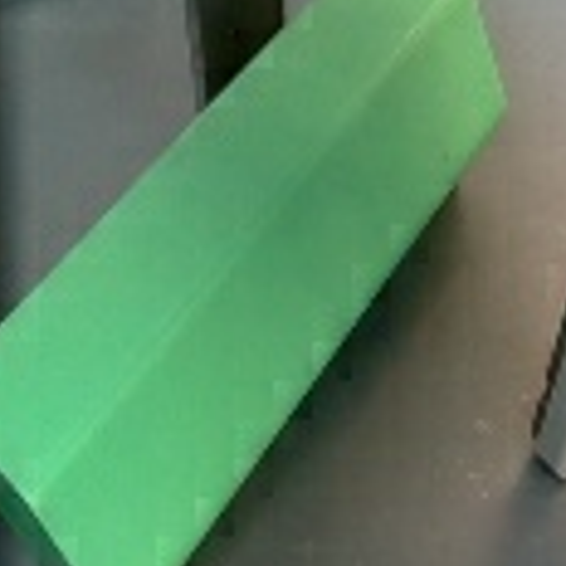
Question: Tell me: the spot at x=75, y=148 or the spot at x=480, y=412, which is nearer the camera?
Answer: The spot at x=480, y=412.

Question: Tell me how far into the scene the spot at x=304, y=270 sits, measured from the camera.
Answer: 11.9 centimeters.

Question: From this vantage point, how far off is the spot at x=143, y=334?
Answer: 10.5 centimeters.

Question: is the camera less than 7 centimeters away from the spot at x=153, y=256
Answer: No.

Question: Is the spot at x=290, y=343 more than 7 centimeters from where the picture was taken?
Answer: Yes.

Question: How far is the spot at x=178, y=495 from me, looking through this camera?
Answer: 10.7 centimeters.

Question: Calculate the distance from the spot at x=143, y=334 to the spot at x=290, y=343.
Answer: 2.4 centimeters.

